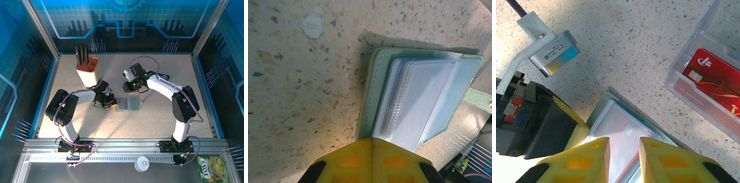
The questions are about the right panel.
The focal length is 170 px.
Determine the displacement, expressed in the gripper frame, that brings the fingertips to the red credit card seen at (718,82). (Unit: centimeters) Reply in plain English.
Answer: 7.6 centimeters to the right, 1.3 centimeters up and 5.4 centimeters forward in the gripper frame.
